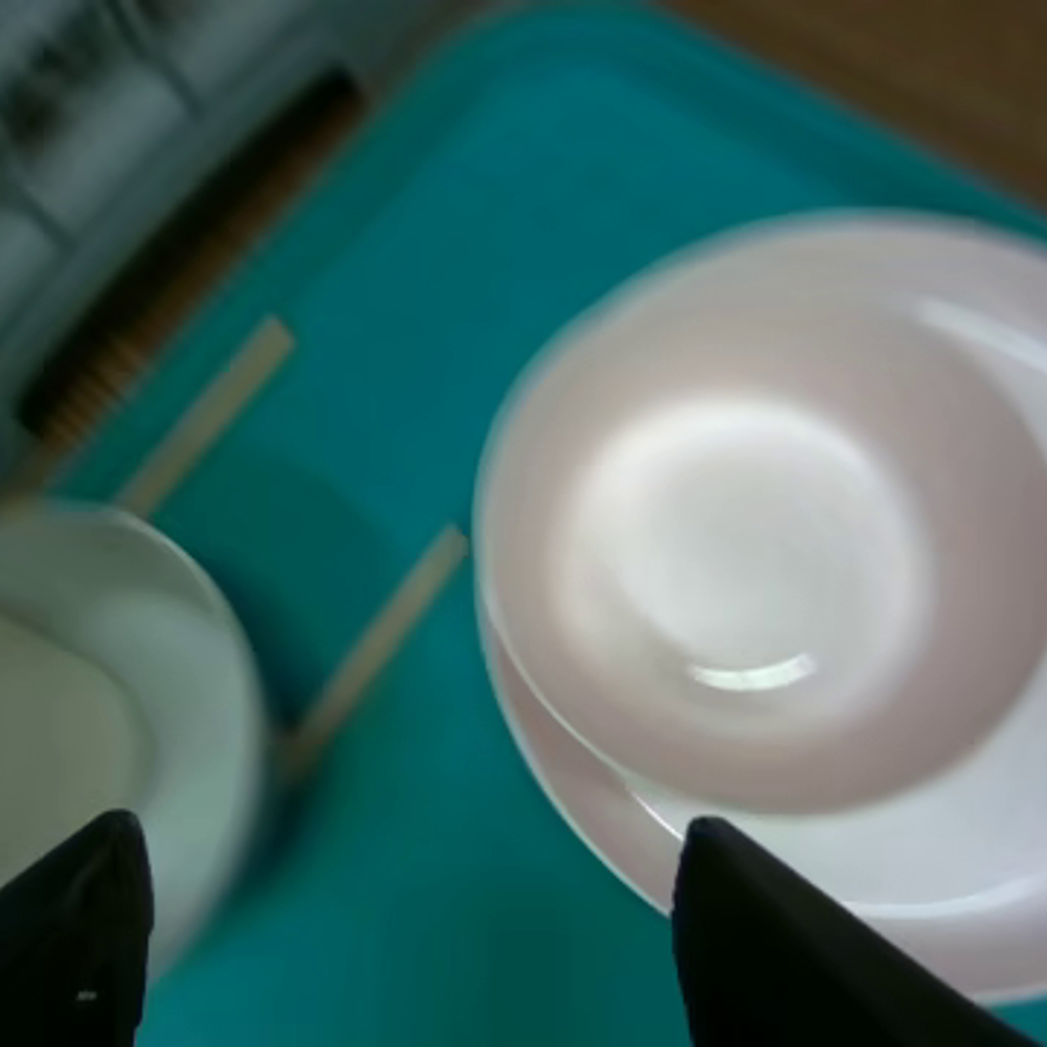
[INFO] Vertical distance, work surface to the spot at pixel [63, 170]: 0.06 metres
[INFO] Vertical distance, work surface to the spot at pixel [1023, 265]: 0.02 metres
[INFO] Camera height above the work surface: 0.26 metres
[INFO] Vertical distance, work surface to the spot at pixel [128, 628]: 0.02 metres
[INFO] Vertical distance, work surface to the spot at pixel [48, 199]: 0.05 metres
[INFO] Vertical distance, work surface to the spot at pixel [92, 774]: 0.05 metres
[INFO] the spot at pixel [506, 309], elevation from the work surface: 0.00 metres
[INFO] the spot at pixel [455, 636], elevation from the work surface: 0.00 metres
